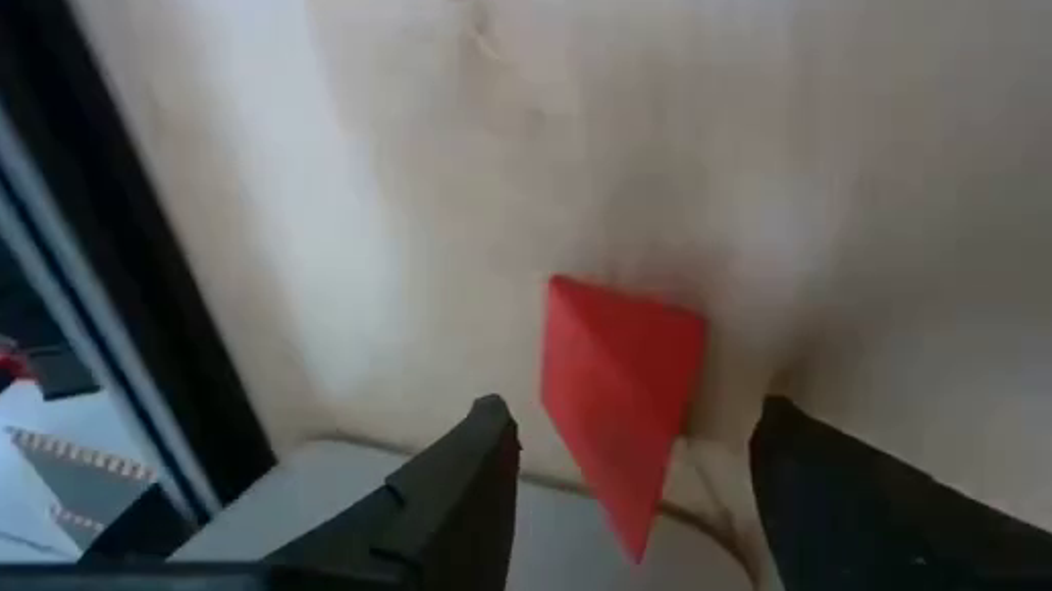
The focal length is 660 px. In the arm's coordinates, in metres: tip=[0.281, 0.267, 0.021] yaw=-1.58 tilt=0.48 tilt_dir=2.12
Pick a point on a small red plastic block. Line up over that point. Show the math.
Small red plastic block: pixel (620, 408)
Where the gripper would land: (631, 432)
Error right in the image ≈ -0.002 m
Error up in the image ≈ 0.006 m
Image right, in the arm's axes = (cos(yaw), sin(yaw)) = (cos(-1.58), sin(-1.58)) = (-0.009, -1.000)
Image up, in the arm's axes = (-sin(yaw), cos(yaw)) = (1.000, -0.009)
Move = error right * image right + error up * image up = -0.002 * (-0.009, -1.000) + 0.006 * (1.000, -0.009) = (0.006, 0.002) m
Goal = tip + move = (0.281, 0.267) + (0.006, 0.002) = (0.287, 0.269) m
Length of the move = sqrt(0.006^2 + 0.002^2) = 0.006 m
Lined up before the move (within 0.02 m)? 0.006 < 0.02, so yes
